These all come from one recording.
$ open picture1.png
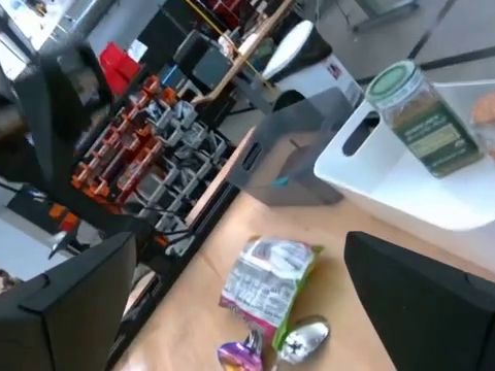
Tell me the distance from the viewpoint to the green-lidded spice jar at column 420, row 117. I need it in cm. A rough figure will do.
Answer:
About 28 cm
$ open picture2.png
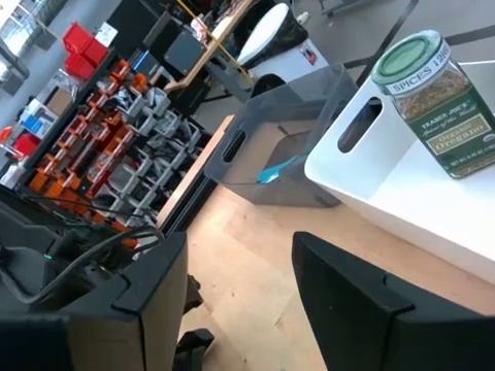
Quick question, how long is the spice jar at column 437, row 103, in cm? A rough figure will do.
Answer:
About 11 cm
